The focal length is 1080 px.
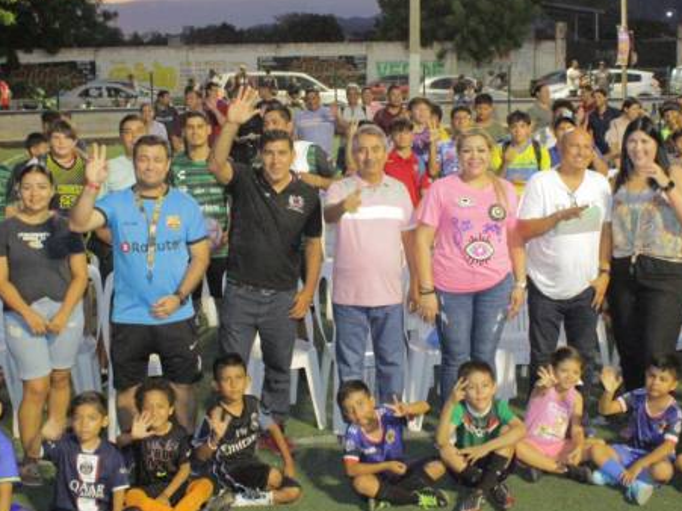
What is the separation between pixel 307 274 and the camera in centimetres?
566

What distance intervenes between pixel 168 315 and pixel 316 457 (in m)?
1.13

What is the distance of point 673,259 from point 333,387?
2.32 m

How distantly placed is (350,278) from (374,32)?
162ft

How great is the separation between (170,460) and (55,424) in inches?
27.9

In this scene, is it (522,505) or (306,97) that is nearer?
(522,505)

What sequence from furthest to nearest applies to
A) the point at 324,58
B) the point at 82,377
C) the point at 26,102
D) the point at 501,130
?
the point at 324,58 → the point at 26,102 → the point at 501,130 → the point at 82,377

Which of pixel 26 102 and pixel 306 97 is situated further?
pixel 26 102

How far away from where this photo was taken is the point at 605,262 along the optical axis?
5797mm

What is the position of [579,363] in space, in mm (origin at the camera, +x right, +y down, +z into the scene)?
(1205, 545, 5406)

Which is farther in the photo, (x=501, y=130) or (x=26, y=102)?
(x=26, y=102)

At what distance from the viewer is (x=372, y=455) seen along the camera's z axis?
5.10m

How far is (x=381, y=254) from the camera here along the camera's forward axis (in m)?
5.62

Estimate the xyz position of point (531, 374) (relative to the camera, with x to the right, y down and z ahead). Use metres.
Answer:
(1.07, 0.66, 6.02)

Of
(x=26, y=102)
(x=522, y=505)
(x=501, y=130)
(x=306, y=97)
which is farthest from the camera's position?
(x=26, y=102)

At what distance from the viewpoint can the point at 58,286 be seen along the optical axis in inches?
216

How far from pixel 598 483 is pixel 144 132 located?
15.3 feet

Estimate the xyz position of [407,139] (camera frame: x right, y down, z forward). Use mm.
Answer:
(516, -895, 8371)

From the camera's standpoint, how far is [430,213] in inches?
221

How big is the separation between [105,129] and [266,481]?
24.7 m

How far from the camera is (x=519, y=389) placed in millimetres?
6751

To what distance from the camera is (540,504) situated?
4.98 metres

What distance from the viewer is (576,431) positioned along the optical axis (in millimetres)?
5326
